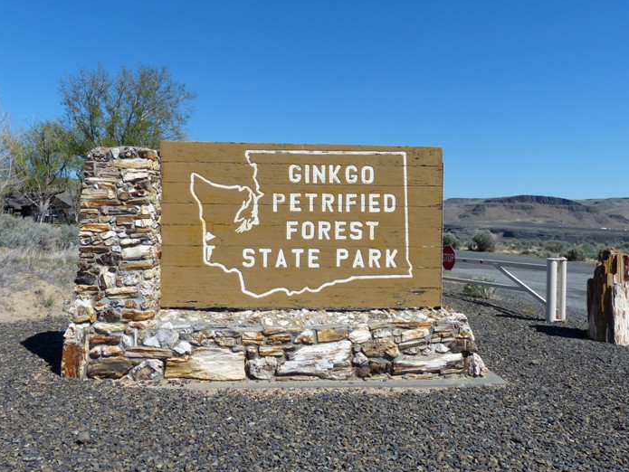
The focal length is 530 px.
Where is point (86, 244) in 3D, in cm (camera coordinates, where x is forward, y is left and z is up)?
(542, 232, -9)

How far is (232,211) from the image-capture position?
5815 mm

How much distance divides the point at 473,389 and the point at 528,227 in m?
78.9

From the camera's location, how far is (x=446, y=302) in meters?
11.1

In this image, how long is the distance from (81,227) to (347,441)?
3354 mm

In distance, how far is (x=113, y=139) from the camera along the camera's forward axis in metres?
27.3

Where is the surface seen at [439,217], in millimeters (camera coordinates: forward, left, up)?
(5969, -1397, 207)

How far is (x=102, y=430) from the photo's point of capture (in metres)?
4.03

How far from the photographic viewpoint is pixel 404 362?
563cm

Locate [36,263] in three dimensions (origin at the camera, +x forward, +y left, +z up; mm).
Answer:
(11917, 6204, -617)

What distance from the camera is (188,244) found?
18.9 ft

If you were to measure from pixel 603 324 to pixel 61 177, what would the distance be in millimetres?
36037

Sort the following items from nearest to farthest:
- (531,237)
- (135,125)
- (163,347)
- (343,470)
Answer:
1. (343,470)
2. (163,347)
3. (135,125)
4. (531,237)

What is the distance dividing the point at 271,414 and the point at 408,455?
4.13 feet

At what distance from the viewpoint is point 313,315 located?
574 cm

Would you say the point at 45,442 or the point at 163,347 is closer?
the point at 45,442

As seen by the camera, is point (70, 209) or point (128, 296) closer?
point (128, 296)

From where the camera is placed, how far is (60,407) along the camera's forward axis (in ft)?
14.7

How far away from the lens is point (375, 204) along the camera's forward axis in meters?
5.97

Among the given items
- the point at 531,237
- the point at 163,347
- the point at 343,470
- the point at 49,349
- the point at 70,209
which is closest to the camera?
the point at 343,470

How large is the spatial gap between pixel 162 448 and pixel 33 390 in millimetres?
1918

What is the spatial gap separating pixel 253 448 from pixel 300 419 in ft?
2.16

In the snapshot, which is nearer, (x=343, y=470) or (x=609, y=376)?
(x=343, y=470)
